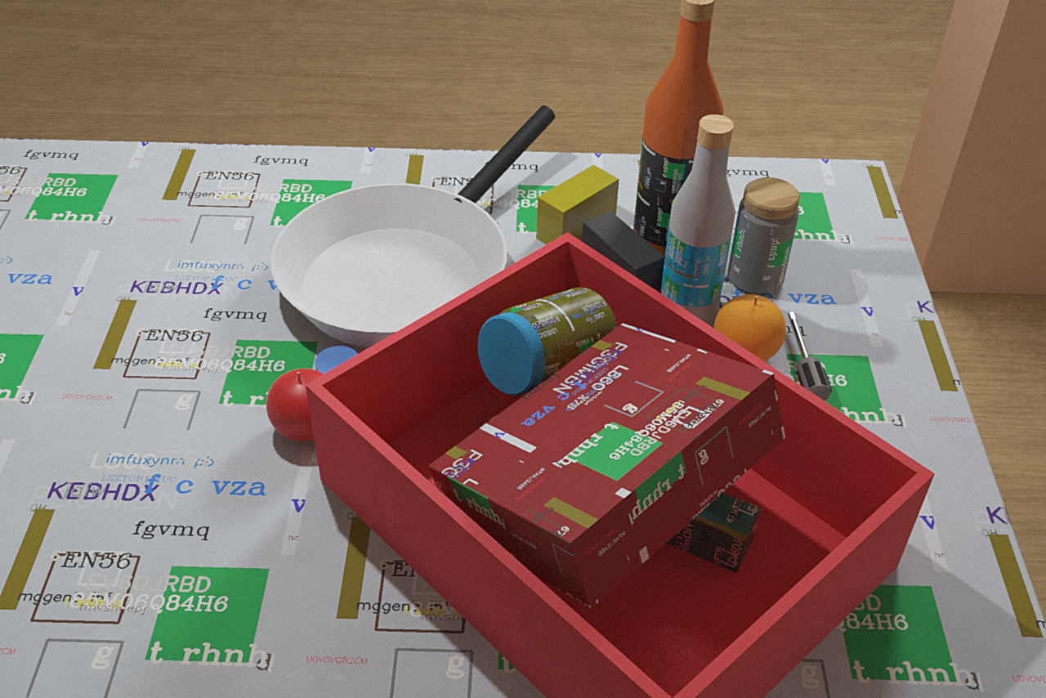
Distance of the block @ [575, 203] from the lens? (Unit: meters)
1.24
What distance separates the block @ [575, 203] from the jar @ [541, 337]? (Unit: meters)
0.31
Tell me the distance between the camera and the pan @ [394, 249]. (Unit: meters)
1.26
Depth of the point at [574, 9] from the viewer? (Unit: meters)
3.33
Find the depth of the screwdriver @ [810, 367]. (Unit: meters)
1.11
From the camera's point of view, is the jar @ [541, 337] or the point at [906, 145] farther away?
point at [906, 145]
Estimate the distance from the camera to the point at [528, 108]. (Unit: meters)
2.95
